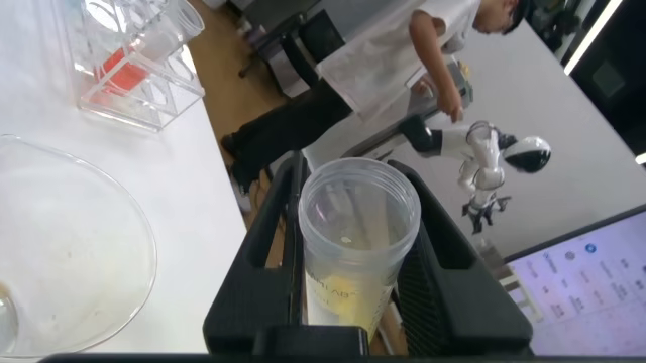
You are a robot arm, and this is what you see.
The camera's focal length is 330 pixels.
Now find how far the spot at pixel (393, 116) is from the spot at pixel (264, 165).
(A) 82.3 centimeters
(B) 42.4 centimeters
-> (A) 82.3 centimeters
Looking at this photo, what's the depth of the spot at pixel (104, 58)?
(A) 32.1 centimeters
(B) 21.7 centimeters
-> (A) 32.1 centimeters
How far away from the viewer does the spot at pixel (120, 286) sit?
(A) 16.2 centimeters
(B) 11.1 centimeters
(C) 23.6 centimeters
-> (C) 23.6 centimeters
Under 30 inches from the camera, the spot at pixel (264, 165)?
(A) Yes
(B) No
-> (B) No
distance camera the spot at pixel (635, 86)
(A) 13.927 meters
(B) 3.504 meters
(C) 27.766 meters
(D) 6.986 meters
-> (B) 3.504 meters
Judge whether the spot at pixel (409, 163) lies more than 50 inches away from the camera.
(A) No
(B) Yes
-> (B) Yes
